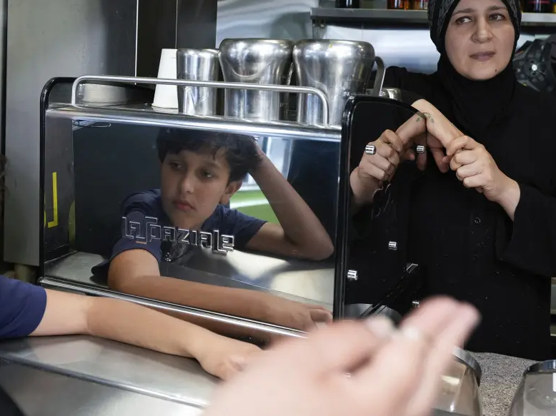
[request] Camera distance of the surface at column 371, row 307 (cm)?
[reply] 182.1
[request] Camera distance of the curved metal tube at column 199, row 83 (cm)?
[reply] 185.3
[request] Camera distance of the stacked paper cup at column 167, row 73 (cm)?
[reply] 211.9
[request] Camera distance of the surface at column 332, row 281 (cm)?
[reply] 177.1
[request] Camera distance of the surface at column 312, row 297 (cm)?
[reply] 179.0
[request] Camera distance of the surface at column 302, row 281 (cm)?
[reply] 179.5
